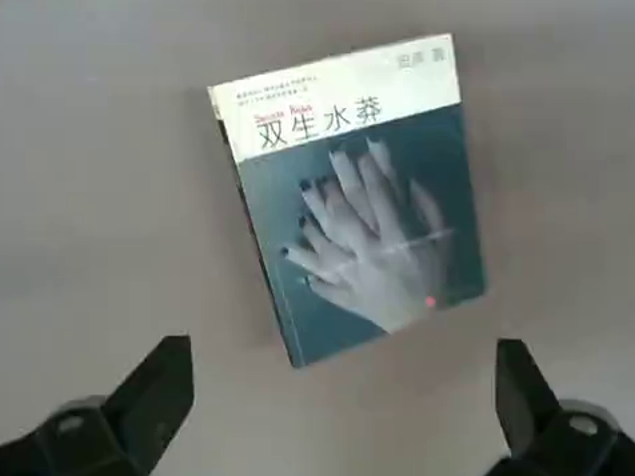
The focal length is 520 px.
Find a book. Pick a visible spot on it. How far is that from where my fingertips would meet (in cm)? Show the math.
Where the fingertips would meet: at (347, 345), depth ≈ 15.6 cm
Book: at (347, 143), depth ≈ 35.6 cm
Ahead = object depth − fingertip depth = 35.6 − 15.6 = 20.0 cm
Right of the fingertips ≈ -1.0 cm
Down from the fingertips ≈ -7.5 cm
Straight-line distance = √(ahead² + right² + down²) = √(20.0² + (-1.0)² + (-7.5)²) = 21.4 cm
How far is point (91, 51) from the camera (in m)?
0.34
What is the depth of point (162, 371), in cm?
12.1
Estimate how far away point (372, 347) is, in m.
0.44
